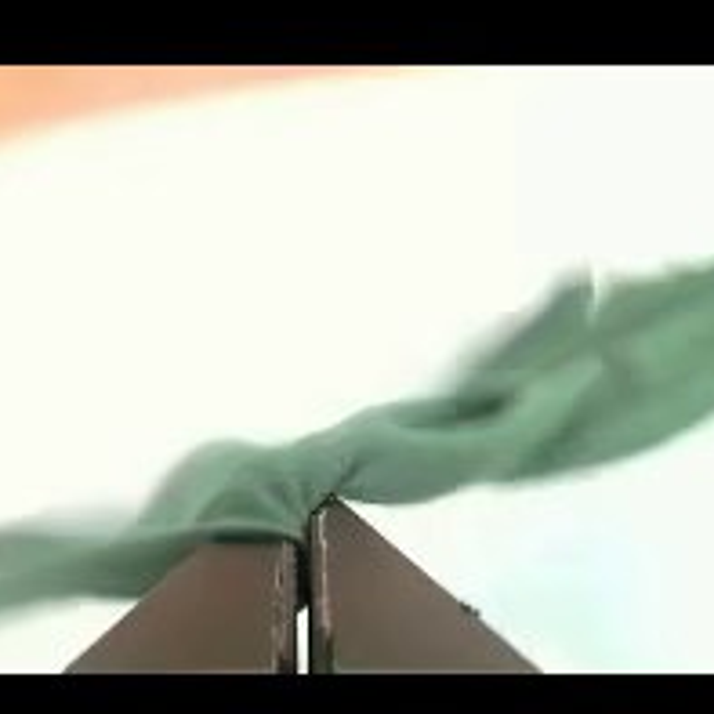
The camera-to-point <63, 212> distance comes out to 27.7 inches.
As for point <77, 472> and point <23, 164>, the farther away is point <23, 164>.
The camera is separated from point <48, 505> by 22.0 inches.
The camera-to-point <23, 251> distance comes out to 26.2 inches.
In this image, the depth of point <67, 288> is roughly 26.1 inches.
